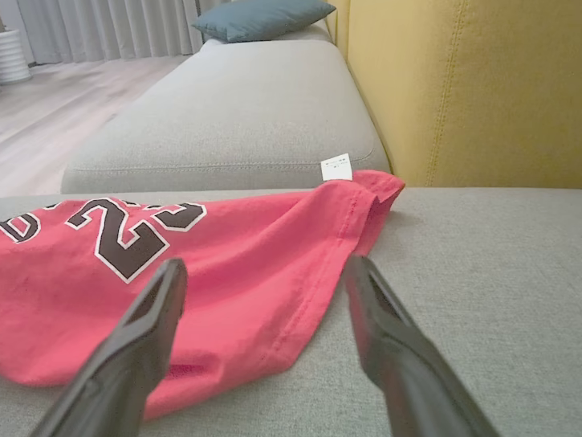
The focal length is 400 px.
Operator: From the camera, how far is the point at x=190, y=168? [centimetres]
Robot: Approximately 61.9 centimeters
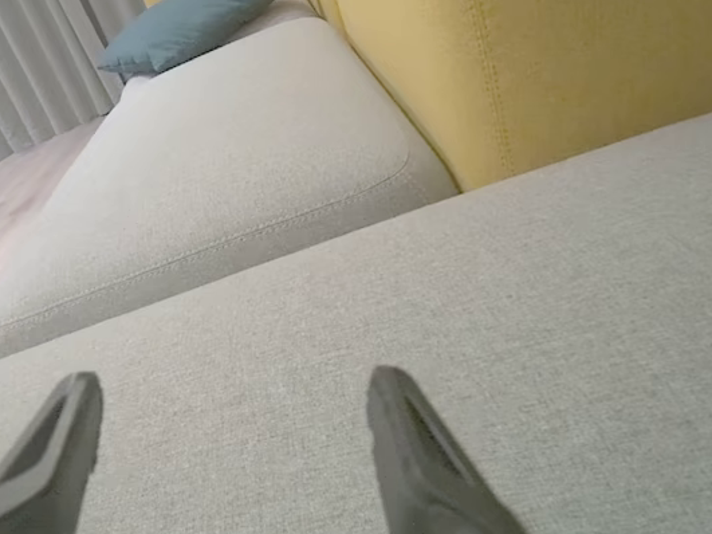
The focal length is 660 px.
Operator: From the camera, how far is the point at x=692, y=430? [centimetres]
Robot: Approximately 25.0 centimeters
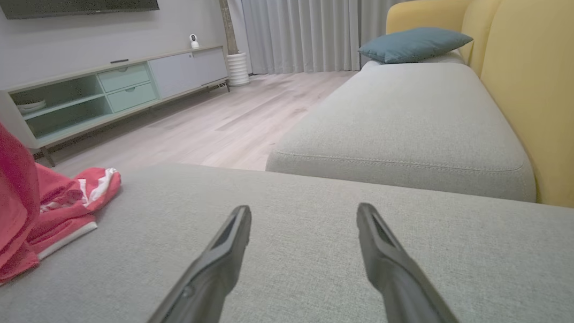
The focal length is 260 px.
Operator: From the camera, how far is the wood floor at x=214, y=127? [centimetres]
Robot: Approximately 205.5 centimeters
